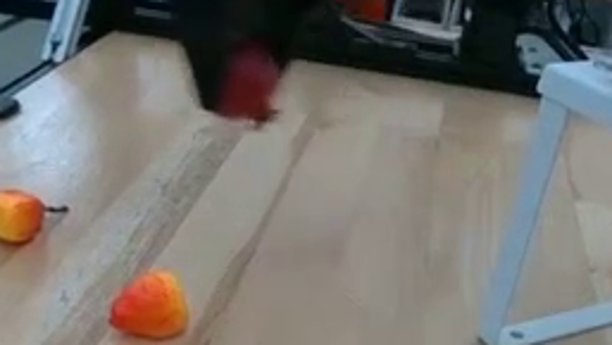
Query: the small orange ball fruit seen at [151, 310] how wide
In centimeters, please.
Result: around 3.2 centimeters
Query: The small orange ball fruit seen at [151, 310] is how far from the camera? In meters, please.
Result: around 0.347 meters
